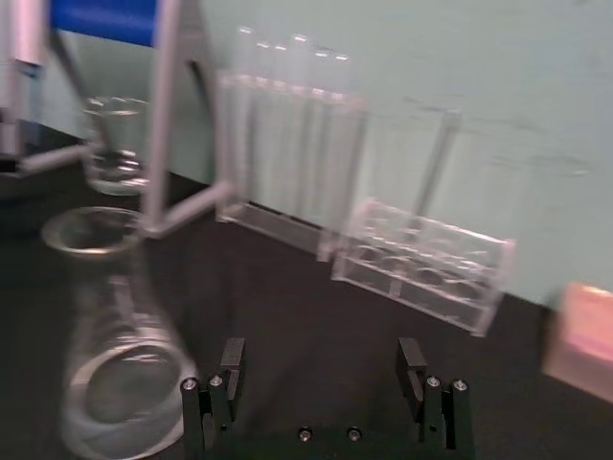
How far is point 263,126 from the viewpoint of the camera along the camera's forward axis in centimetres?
48.4

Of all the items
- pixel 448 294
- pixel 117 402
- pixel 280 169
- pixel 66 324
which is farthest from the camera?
pixel 280 169

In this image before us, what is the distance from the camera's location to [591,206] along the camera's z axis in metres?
0.349

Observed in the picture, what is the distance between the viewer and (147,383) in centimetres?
27.7

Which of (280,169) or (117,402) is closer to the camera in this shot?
(117,402)

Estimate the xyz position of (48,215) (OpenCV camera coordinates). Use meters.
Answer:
(-0.320, -0.019, 0.467)

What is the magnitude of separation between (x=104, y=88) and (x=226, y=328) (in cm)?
51.2

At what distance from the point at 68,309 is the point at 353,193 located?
0.327 meters

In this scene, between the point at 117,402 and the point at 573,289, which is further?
the point at 573,289

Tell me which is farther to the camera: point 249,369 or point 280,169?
point 280,169

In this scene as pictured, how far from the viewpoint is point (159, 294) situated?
36.7cm

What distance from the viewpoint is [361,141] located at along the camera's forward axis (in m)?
0.435

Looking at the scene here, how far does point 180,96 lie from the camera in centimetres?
55.2

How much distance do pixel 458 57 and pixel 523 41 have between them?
0.053 meters

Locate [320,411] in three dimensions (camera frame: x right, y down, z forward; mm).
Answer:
(12, 135, 280)

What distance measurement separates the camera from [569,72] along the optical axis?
0.317 metres

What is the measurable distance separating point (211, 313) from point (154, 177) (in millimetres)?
177

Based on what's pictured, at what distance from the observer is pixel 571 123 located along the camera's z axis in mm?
331

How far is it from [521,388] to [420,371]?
0.235 m

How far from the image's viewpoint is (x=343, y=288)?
1.324 ft

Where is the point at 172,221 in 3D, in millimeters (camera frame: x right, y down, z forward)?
(-161, -10, 463)

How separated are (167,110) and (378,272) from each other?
290 millimetres

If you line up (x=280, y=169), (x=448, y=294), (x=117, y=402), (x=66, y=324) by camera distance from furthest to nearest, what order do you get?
1. (x=280, y=169)
2. (x=448, y=294)
3. (x=66, y=324)
4. (x=117, y=402)
